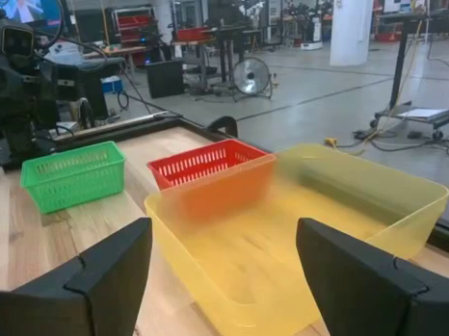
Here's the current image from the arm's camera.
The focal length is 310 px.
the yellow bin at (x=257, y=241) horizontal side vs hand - right
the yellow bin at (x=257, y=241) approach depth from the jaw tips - 22 cm
